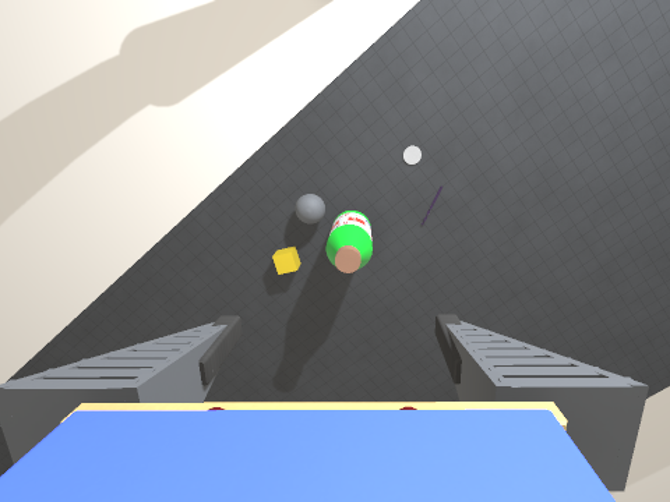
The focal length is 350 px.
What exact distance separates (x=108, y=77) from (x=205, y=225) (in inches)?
34.56

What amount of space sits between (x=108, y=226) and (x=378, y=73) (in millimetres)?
1163

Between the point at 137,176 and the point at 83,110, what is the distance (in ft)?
0.772

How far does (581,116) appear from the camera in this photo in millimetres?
460

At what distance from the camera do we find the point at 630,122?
0.456 m

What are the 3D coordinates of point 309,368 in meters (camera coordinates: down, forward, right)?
(0.208, 0.627, -0.041)

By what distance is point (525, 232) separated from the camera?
51.7 cm

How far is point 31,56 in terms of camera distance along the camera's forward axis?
111.9 cm

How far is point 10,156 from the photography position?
1.224 metres

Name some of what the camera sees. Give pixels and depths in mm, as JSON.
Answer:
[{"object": "ball", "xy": [310, 208], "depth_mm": 491}, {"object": "coin", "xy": [412, 155], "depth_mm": 495}, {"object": "block", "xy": [286, 260], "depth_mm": 532}, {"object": "bottle", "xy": [349, 241], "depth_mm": 422}]

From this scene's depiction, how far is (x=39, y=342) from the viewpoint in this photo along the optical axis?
1.451 m

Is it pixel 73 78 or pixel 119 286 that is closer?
pixel 119 286

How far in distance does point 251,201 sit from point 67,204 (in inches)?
41.38

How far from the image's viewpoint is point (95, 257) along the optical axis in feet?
4.316

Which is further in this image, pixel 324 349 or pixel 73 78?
pixel 73 78

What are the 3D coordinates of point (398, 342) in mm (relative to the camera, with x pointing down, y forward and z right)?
(157, 596, 112)

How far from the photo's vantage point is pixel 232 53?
106.5 cm
